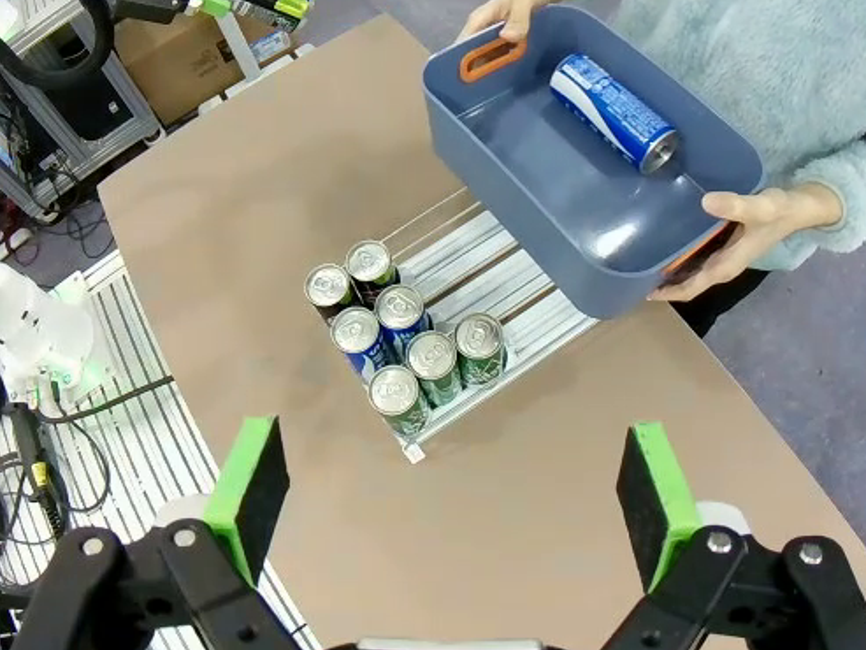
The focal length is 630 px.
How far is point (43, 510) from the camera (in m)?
0.833
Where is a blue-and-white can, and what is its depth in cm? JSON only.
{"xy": [615, 113], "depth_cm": 56.6}
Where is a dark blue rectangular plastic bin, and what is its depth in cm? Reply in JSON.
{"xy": [605, 227], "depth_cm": 57.7}
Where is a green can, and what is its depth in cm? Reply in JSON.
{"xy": [397, 401], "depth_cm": 62.3}
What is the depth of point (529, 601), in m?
0.643
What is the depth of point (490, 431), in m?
0.737
